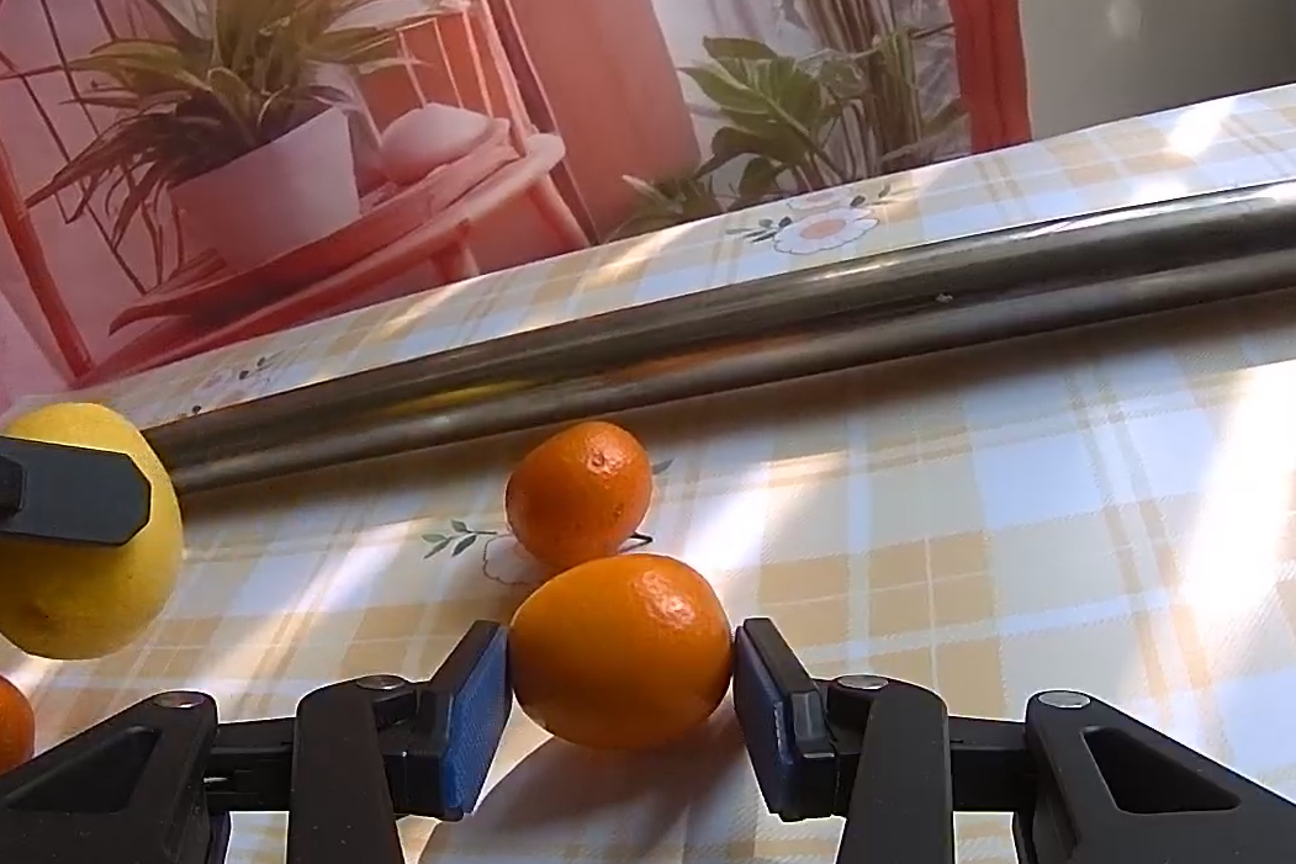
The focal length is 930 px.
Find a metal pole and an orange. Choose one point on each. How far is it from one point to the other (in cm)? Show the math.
Metal pole: at (1250, 239), depth ≈ 19.1 cm
Orange: at (619, 651), depth ≈ 13.2 cm
Offset across the image ≈ 17.9 cm
Depth offset = 19.1 − 13.2 = 5.9 cm
Distance = √(offset across the image² + depth offset²) = √(17.9² + 5.9²) = 18.8 cm
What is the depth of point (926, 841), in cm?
6.6
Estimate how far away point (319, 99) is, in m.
0.613
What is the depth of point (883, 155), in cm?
80.0
